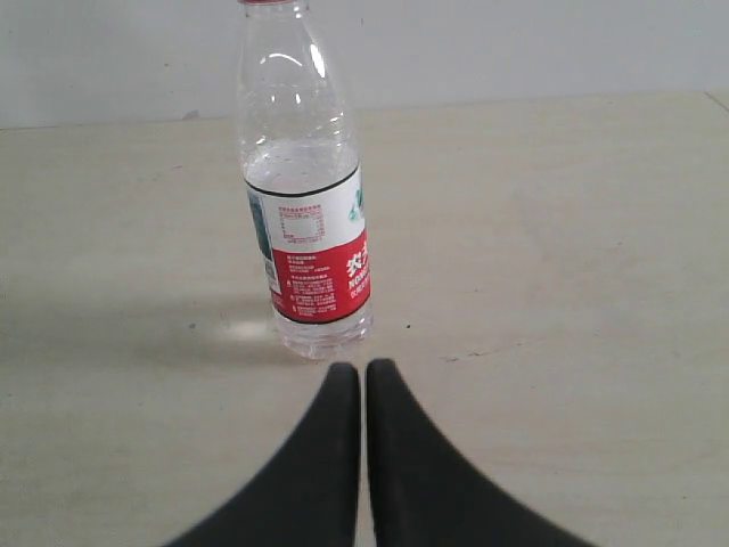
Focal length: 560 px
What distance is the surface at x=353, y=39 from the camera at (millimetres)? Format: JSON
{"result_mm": 620}

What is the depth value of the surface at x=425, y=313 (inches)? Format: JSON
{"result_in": 14.9}

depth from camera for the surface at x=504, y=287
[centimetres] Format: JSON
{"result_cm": 39.4}

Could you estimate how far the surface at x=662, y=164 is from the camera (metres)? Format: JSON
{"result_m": 0.515}

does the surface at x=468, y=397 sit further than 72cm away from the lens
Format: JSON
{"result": false}

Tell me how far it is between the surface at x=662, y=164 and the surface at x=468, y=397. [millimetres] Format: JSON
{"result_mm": 330}

